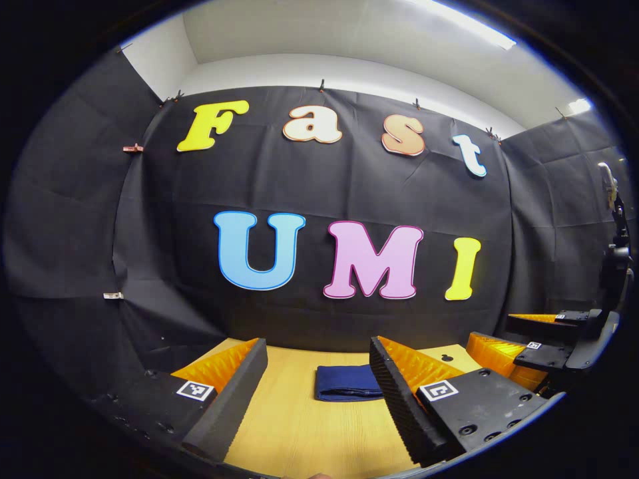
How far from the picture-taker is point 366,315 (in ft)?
2.505

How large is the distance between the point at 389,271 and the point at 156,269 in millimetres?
933

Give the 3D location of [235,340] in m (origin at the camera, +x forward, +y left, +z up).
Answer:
(0.807, 0.377, -0.513)

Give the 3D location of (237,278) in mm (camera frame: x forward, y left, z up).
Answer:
(737, 306, -163)

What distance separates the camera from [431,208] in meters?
0.774

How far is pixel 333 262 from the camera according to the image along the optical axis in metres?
0.751

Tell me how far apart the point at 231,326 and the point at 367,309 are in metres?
0.569

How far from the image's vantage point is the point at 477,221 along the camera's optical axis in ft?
2.556

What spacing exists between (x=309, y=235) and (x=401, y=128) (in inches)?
28.36

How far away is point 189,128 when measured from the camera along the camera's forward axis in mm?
778

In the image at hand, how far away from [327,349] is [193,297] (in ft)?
2.016

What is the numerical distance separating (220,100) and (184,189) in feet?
2.006

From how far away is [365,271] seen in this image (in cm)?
74.3

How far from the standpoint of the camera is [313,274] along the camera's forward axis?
0.752 m

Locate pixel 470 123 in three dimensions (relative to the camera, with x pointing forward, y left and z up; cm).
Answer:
(87.7, -93.3, 82.6)

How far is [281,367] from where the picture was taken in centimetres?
65.0

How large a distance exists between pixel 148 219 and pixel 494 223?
1583mm

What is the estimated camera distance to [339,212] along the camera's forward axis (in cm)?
75.9
